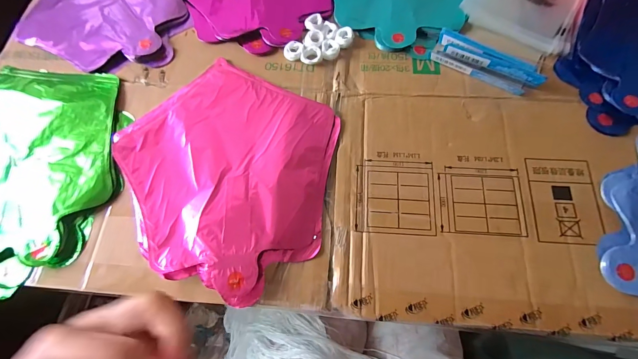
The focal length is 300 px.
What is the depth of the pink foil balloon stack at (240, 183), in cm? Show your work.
Endpoints: (225, 60), (225, 303)
True span ≈ 26.8 cm
Span in the image = 303 - 60 = 243 px
Distance = focal length · true span / span in the image = 300 · 26.8 / 243 = 33.1 cm
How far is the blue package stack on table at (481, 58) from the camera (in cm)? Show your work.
Endpoints: (437, 41), (541, 84)
True span ≈ 13.1 cm
Span in the image = √((541 - 437)² + (84 - 41)²) = 113 px
Distance = focal length · true span / span in the image = 300 · 13.1 / 113 = 34.8 cm
